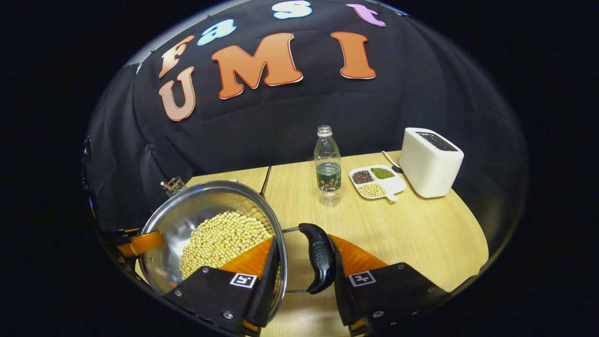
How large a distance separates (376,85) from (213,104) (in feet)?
2.385

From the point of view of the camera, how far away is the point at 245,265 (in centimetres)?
8.0

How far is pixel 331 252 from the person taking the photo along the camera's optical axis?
0.324ft

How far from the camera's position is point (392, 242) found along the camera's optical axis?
24.3 cm

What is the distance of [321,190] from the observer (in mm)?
370

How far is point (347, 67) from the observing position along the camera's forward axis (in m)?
0.443

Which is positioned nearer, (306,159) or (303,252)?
(303,252)

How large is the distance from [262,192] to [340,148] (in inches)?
16.54

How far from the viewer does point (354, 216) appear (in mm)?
339

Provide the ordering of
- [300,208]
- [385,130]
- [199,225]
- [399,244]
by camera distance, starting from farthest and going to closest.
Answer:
1. [385,130]
2. [300,208]
3. [399,244]
4. [199,225]

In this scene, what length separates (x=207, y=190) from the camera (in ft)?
0.634

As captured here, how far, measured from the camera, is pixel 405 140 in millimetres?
403

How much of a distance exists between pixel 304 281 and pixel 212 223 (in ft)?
0.658

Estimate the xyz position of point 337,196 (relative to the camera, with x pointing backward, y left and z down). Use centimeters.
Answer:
(-37.4, -9.5, 7.0)

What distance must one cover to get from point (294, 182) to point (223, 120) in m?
0.442

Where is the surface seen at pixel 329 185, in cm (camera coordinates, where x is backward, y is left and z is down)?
(-34.7, -7.0, 3.5)

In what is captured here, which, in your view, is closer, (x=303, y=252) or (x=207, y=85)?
(x=303, y=252)
